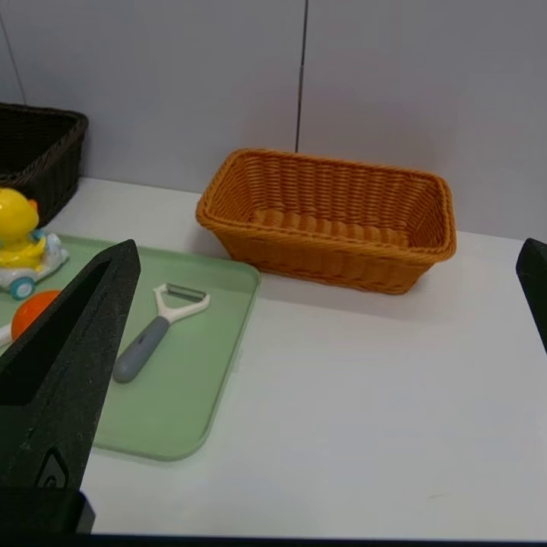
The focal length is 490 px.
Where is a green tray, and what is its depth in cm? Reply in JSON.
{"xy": [160, 409], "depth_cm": 45.0}
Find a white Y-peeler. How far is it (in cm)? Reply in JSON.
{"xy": [137, 354], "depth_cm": 47.3}
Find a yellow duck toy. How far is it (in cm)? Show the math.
Pixel: (8, 217)
Endpoints: (1, 187), (21, 267)
Span in the image = sqrt((21 - 1)^2 + (267 - 187)^2) = 82 px
Actual span: about 8.9 cm
Distance from the camera = focal length * actual span / span in the image = 490 * 8.9 / 82 = 53.2 cm
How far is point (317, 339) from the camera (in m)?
0.527
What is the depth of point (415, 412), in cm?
46.2
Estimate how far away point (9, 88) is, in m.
0.713
